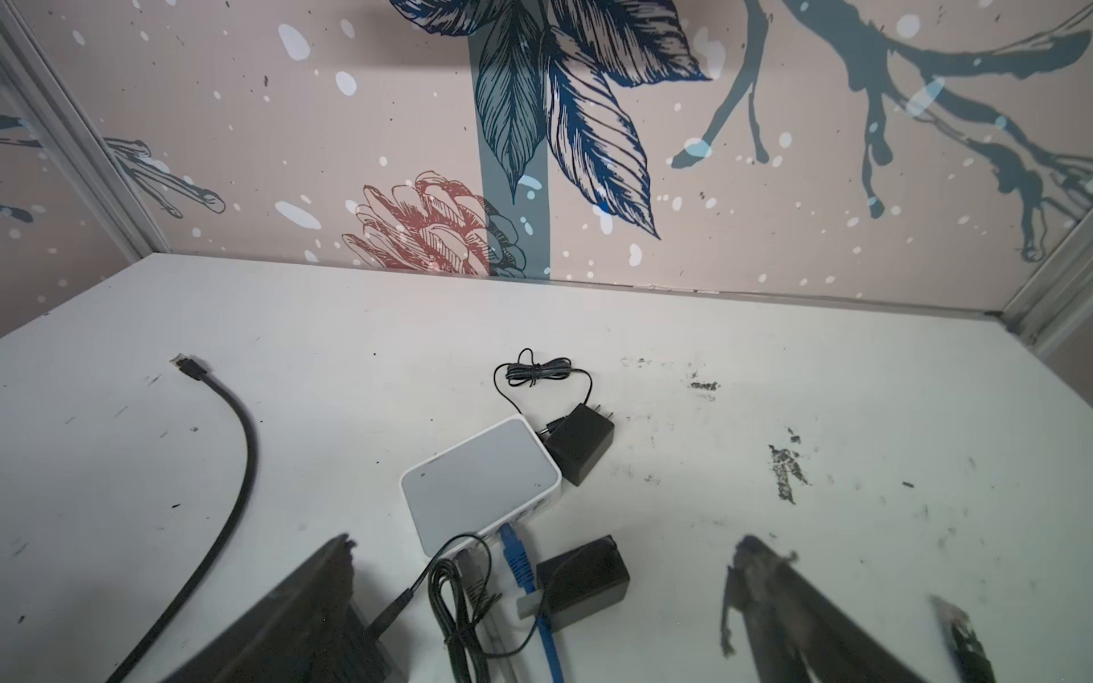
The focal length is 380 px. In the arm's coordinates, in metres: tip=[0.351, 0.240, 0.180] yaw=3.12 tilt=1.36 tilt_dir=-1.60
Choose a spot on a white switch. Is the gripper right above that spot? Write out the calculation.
White switch: pixel (482, 473)
Going straight down, the gripper lands: below the image
Offset right in the image ~ -0.042 m
Offset up in the image ~ 0.116 m
Image right, in the arm's axes = (cos(yaw), sin(yaw)) = (cos(3.12), sin(3.12)) = (-1.000, 0.022)
Image up, in the arm's axes = (-sin(yaw), cos(yaw)) = (-0.022, -1.000)
Move = offset right * image right + offset up * image up = -0.042 * (-1.000, 0.022) + 0.116 * (-0.022, -1.000) = (0.039, -0.117) m
New position = tip + move = (0.351, 0.240) + (0.039, -0.117) = (0.390, 0.123) m
Distance to move = sqrt(0.039**2 + (-0.117)**2) = 0.123 m
Lined up (within 0.02 m)? 0.123 >= 0.02, so no
